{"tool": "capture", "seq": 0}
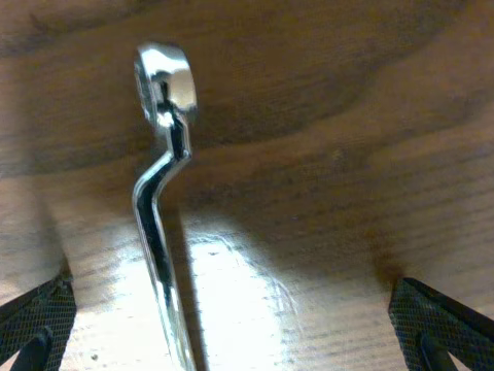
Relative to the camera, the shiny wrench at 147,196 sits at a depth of nine centimetres.
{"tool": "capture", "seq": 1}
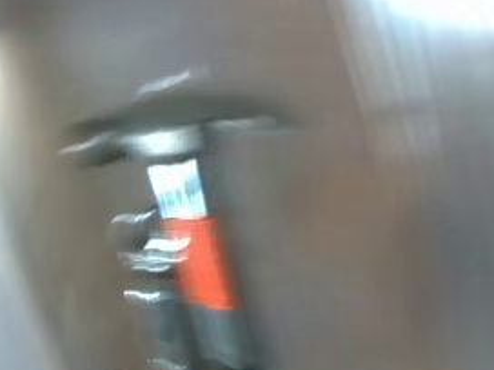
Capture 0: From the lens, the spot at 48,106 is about eight centimetres away.
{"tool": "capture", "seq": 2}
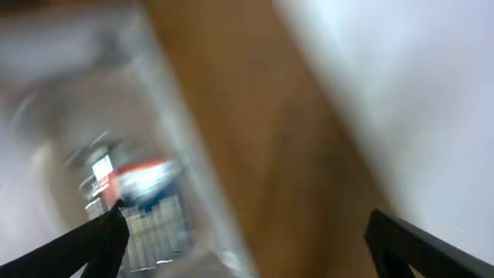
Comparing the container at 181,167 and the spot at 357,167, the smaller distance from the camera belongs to the container at 181,167.
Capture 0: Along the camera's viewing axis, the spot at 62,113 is eight centimetres out.
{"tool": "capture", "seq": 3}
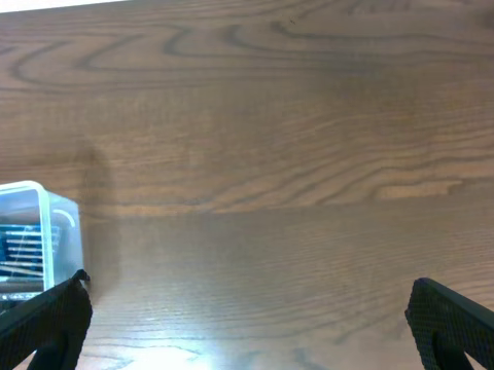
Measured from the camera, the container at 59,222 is forty centimetres away.
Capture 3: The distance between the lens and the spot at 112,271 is forty-five centimetres.
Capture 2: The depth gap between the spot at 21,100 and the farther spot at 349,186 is fifteen centimetres.
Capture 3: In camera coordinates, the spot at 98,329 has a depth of forty-four centimetres.
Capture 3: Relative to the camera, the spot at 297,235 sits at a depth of forty-five centimetres.
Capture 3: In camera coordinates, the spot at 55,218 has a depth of thirty-nine centimetres.
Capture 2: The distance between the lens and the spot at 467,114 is twenty-nine centimetres.
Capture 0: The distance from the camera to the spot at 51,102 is eight centimetres.
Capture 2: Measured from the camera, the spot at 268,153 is forty-one centimetres away.
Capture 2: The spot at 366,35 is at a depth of thirty-four centimetres.
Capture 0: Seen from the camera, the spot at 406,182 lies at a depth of nine centimetres.
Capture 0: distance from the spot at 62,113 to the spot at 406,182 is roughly nine centimetres
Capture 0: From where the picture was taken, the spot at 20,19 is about seven centimetres away.
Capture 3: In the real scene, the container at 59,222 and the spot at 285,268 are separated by twenty-nine centimetres, point to point.
